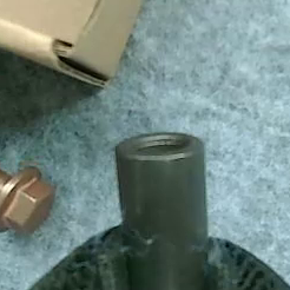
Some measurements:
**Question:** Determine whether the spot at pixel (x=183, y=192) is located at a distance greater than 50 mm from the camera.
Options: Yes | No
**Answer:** Yes

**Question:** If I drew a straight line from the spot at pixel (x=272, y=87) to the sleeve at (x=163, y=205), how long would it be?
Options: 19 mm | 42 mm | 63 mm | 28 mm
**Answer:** 63 mm

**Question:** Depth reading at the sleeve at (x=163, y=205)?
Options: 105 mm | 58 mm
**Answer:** 105 mm

